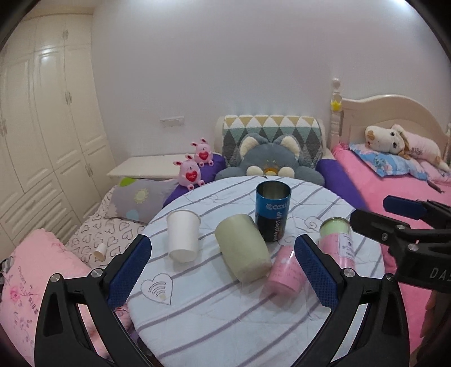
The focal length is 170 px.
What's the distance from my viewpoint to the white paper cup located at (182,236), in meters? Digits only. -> 0.303
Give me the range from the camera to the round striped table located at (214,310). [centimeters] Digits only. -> 22.0
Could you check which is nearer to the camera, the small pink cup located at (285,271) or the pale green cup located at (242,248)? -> small pink cup
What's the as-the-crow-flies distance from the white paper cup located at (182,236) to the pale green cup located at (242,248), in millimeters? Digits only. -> 113
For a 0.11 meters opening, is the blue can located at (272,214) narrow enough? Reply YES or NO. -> YES
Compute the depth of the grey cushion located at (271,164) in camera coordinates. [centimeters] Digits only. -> 95.4
